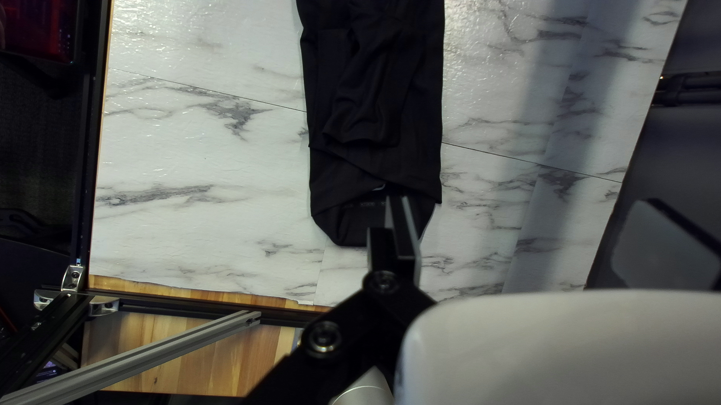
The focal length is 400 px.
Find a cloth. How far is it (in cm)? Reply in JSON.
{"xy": [371, 39], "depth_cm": 48.0}
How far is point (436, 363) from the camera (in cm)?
6.8
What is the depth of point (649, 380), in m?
0.063
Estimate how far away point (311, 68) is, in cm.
51.1
